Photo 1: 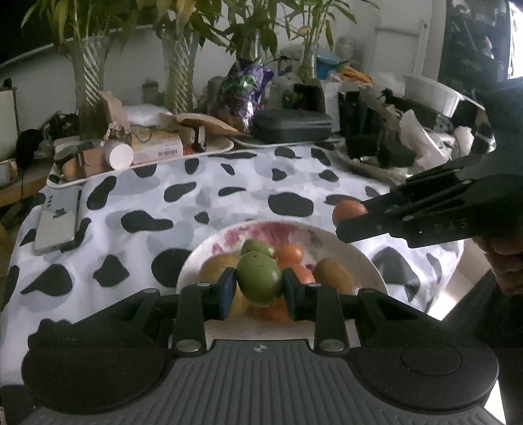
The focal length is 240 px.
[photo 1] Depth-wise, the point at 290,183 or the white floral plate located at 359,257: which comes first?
The white floral plate located at 359,257, I think.

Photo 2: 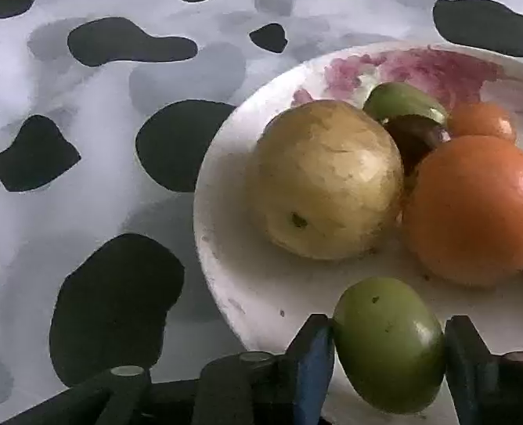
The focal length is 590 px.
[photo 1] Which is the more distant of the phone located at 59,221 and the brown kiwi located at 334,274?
I'd go with the phone.

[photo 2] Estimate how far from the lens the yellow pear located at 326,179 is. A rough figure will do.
Somewhere near 175 mm.

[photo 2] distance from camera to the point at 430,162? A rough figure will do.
Maybe 185 mm.

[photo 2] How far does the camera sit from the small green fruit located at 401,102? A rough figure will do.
The depth is 236 mm.

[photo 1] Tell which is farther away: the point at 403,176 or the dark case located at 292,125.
The dark case located at 292,125 is deeper.

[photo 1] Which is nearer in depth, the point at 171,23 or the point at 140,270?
Going with the point at 140,270.

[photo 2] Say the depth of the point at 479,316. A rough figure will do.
190 mm or so.

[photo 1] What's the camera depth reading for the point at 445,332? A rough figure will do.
It's roughly 53 mm from the lens.

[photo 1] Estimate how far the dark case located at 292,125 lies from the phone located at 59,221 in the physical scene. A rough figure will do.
Around 523 mm, point to point.

